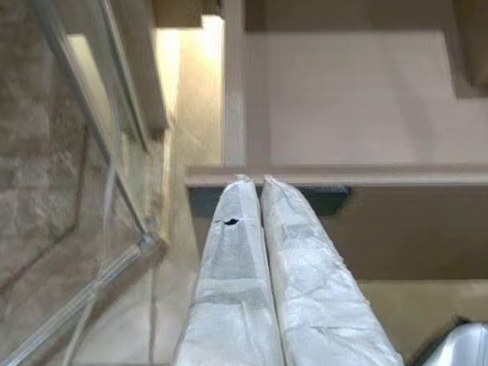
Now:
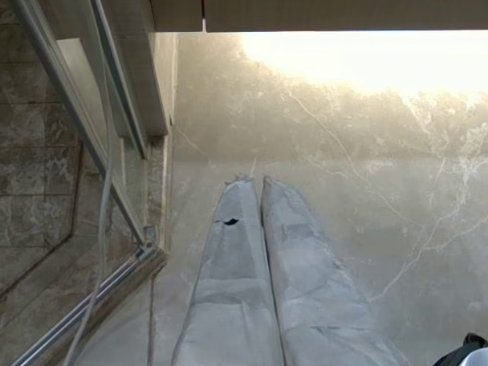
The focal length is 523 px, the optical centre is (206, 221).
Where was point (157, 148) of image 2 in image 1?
[159, 142]
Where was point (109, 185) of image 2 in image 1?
[113, 176]
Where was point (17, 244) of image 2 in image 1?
[23, 234]
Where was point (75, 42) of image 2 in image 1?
[81, 38]
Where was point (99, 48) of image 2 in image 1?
[105, 45]
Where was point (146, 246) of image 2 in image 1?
[147, 235]
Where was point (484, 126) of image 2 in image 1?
hidden
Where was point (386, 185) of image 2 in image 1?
hidden
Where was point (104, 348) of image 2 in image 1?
[108, 335]
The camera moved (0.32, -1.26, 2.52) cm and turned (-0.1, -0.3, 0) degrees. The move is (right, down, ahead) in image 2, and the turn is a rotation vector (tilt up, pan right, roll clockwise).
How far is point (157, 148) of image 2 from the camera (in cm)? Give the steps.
In image 1: (159, 142)
Lens distortion: small
With the camera's turn undone = (159, 142) rotated by (0.1, 0.3, 0) degrees = (162, 141)
Disparity in y = 141 - 148 = -7 px, too small to triangulate
Estimated depth ≈ 73.0 cm
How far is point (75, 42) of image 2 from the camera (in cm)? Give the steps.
In image 1: (81, 38)
Lens distortion: small
With the camera's turn undone = (81, 38) rotated by (0.1, 0.3, 0) degrees = (84, 37)
Disparity in x = 84 - 75 = 9 px, too small to triangulate
Estimated depth ≈ 39.6 cm
